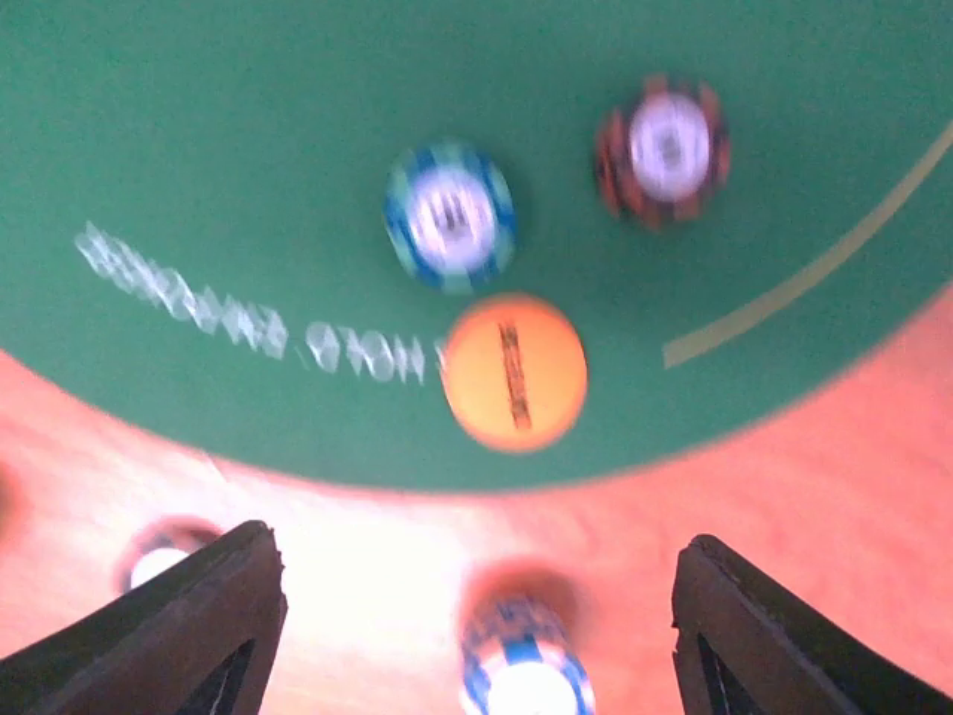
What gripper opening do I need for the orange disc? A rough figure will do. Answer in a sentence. The physical width of the orange disc comes out to 5 centimetres.
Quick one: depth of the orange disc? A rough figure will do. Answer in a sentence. The picture puts the orange disc at a depth of 20 centimetres.
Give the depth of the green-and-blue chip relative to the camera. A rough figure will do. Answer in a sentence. The distance from the camera to the green-and-blue chip is 18 centimetres.
